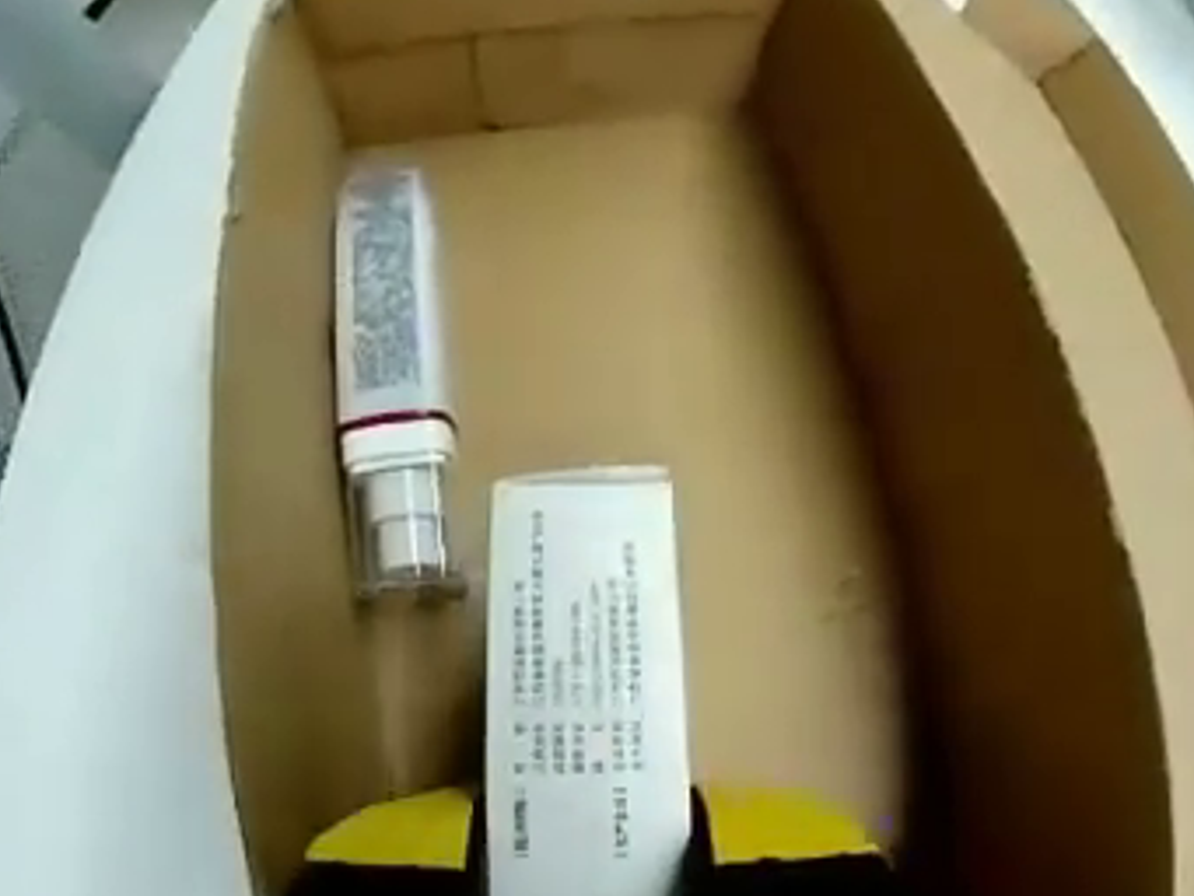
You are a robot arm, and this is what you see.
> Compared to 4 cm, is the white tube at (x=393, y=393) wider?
Nope
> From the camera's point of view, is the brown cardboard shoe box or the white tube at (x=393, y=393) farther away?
The brown cardboard shoe box
